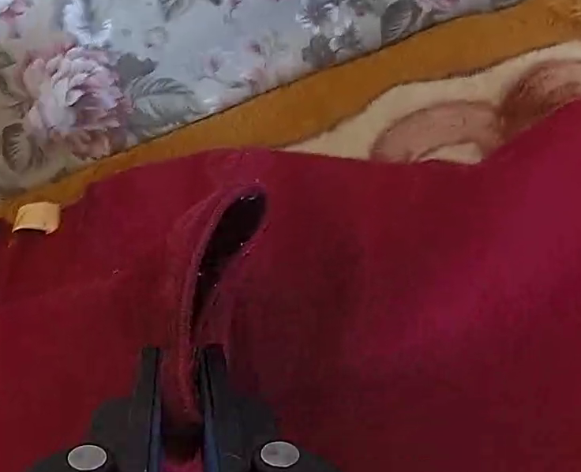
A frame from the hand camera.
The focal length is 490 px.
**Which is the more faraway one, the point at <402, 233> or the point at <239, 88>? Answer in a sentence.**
That would be the point at <239, 88>.

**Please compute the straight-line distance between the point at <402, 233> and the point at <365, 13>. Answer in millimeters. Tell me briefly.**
Straight line: 151 mm.

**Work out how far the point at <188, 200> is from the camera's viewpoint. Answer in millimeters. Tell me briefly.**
226 mm.

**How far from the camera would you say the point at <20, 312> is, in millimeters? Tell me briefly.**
Roughly 202 mm from the viewpoint.

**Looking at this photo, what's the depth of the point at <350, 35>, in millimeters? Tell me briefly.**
261 mm or so.

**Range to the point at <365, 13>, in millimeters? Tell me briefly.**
252 mm, roughly.

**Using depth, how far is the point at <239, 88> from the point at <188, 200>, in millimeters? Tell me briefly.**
Roughly 95 mm in a straight line.

